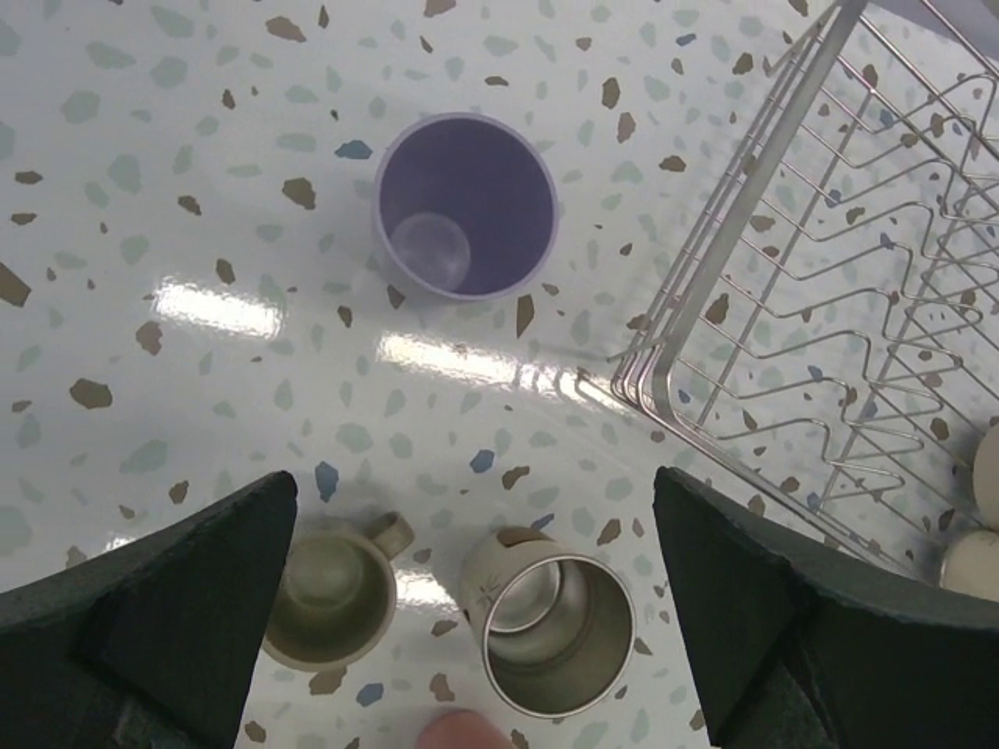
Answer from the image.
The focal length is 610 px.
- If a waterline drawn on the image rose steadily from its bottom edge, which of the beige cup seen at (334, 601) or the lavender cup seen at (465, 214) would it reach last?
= the lavender cup
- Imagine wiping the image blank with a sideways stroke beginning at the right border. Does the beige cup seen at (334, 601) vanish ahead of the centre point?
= no
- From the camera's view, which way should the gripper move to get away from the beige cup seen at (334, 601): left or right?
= right
